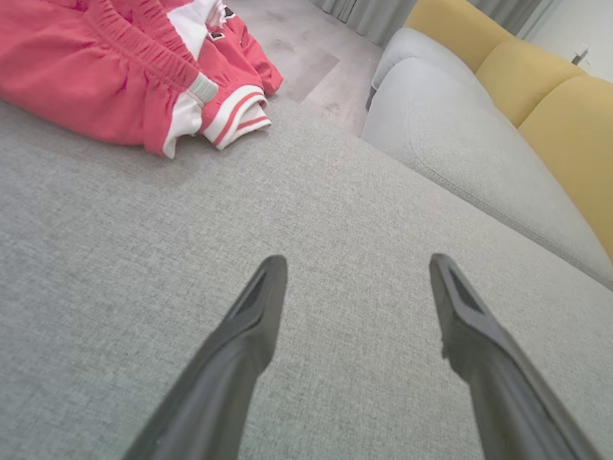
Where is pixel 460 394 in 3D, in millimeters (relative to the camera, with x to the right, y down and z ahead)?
(89, 95, 195)

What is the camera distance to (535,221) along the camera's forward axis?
2.014ft

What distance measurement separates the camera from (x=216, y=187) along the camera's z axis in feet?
0.773

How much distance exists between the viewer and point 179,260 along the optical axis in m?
0.189

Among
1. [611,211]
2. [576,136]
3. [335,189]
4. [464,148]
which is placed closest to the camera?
[335,189]

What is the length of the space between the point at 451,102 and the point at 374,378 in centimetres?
93.9

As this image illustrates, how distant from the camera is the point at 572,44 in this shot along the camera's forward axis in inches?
80.36

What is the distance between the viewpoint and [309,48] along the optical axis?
6.964ft

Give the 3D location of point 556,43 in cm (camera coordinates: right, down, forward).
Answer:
(172.3, -129.9, 224.8)

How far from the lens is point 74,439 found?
129 millimetres

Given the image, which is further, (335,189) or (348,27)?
(348,27)

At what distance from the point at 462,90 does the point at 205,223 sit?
4.059 feet

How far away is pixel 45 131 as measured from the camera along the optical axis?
0.215 m

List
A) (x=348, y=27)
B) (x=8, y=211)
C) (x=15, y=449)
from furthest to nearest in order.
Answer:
1. (x=348, y=27)
2. (x=8, y=211)
3. (x=15, y=449)

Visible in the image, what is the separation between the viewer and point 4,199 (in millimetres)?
177

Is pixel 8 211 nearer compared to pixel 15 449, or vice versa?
pixel 15 449

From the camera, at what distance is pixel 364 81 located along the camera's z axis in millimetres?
2178

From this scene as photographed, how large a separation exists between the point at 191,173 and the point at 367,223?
12.8 cm

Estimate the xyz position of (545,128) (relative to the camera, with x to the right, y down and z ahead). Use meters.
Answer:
(0.939, -0.403, 1.299)

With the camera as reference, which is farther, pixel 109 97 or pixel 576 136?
pixel 576 136

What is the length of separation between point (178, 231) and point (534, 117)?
1.672 metres

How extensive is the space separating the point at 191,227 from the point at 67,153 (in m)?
0.078

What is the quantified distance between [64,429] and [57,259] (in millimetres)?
71
